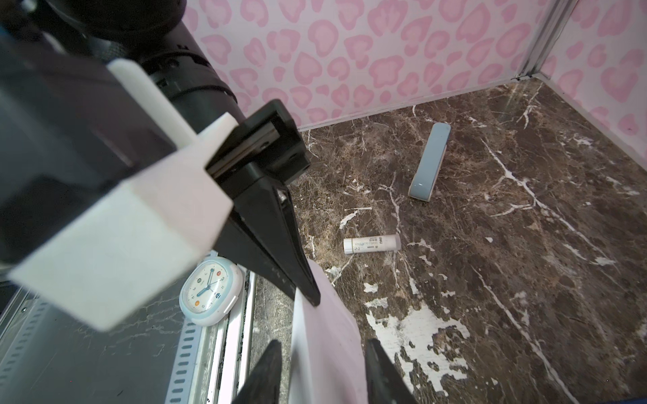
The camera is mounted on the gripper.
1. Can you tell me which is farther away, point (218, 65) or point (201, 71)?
Point (218, 65) is deeper.
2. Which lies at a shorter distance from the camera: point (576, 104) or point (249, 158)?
The closer one is point (249, 158).
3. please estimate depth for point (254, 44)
53.2 centimeters from the camera.
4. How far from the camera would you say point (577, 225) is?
It's about 36.4 centimeters away.
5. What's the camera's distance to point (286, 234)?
Maybe 12.3 centimeters.
